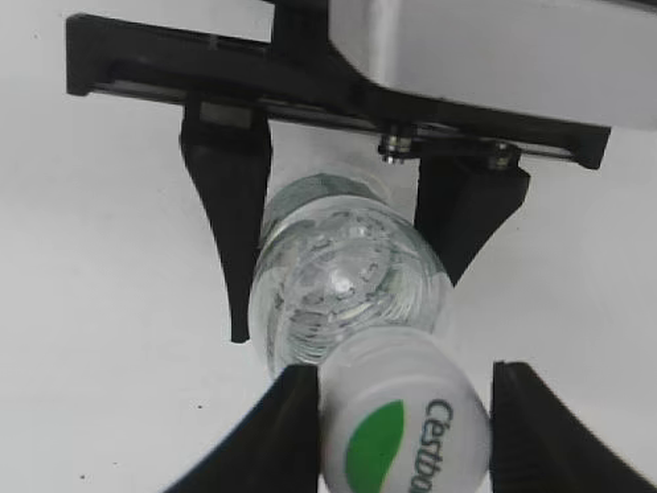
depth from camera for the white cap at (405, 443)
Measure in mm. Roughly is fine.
111
